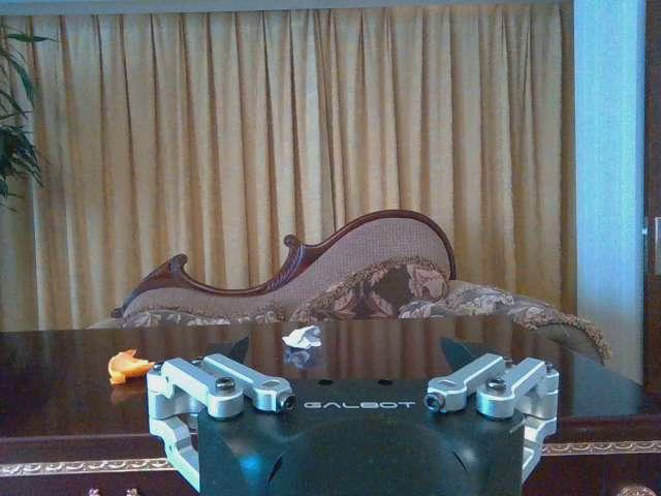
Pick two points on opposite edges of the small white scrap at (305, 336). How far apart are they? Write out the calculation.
Real size ≈ 6.1 cm
Endpoints: (284, 342), (319, 334)
Size in the image = √((319 − 284)² + (342 − 334)²) = 36 px
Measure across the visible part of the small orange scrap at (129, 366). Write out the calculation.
Real size ≈ 3.9 cm
Endpoints: (123, 351), (133, 377)
Size in the image = √((133 − 123)² + (377 − 351)²) = 28 px
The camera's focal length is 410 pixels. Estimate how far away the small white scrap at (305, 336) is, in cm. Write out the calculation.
Depth = focal length × real size ÷ size in the image = 410 × 6.1 ÷ 36 = 69.5 cm
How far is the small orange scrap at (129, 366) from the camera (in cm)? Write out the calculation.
Depth = focal length × real size ÷ size in the image = 410 × 3.9 ÷ 28 = 57.1 cm
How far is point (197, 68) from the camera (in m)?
2.465
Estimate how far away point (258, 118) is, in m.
2.488
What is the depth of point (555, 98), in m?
2.532
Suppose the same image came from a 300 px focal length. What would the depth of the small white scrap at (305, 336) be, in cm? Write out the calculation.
Depth = focal length × real size ÷ size in the image = 300 × 6.1 ÷ 36 = 50.8 cm
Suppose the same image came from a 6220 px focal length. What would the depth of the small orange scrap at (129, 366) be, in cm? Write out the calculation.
Depth = focal length × real size ÷ size in the image = 6220 × 3.9 ÷ 28 = 866.4 cm
